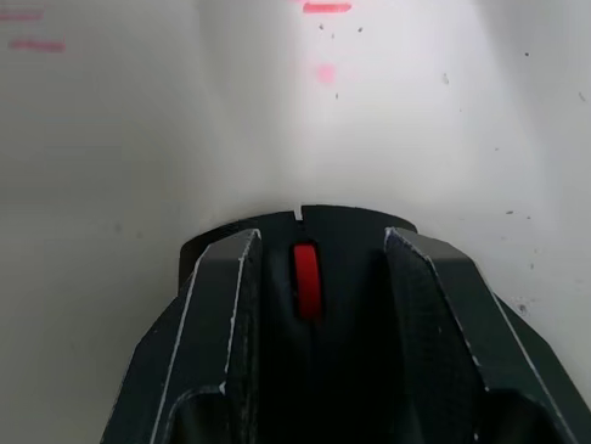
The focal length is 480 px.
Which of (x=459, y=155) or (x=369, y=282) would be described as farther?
(x=459, y=155)

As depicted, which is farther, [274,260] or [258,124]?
[258,124]

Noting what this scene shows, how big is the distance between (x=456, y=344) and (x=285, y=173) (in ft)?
0.24

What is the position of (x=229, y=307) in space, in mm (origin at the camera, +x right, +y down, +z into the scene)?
(-9, 12, 67)

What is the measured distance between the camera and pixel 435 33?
0.464 feet

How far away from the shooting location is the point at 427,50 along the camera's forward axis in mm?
140

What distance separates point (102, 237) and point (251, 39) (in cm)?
7.0

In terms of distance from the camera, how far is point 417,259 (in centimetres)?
8.2

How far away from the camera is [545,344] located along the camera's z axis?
0.07 metres

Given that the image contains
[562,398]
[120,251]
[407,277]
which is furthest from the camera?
[120,251]

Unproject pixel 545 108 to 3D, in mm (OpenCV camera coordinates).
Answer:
(71, -32, 137)

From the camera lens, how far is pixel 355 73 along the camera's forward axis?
0.446ft

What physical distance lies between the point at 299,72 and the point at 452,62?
4.5cm

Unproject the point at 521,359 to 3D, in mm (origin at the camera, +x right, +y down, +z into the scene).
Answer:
(29, 18, 62)

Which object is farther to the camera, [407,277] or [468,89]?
[468,89]

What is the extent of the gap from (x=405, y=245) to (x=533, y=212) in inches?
2.23

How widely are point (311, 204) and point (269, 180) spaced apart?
1.8cm

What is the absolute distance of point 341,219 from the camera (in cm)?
10.6

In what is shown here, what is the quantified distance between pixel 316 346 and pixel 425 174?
0.06 metres

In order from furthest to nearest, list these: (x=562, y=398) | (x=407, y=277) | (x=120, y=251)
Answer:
(x=120, y=251) → (x=407, y=277) → (x=562, y=398)

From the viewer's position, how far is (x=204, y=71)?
13.3cm

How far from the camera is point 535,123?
0.14m

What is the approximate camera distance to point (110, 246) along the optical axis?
11.6 centimetres
